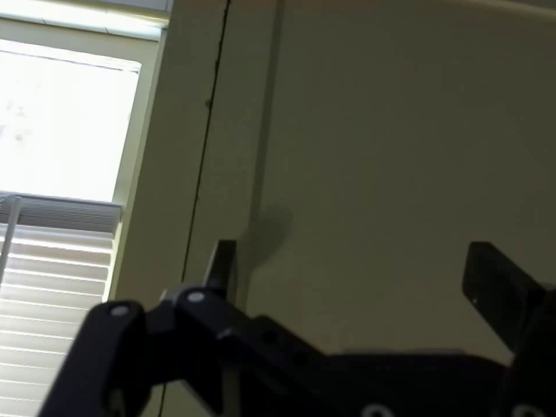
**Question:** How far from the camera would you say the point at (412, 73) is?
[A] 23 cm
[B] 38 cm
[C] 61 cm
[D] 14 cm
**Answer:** [B]

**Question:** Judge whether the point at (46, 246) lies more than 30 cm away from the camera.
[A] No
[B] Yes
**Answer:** [B]

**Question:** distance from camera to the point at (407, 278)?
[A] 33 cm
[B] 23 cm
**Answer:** [A]

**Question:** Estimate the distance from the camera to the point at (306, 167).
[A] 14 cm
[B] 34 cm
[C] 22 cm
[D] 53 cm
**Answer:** [B]

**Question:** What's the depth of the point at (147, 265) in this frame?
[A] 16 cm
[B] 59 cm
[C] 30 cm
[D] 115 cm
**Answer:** [C]

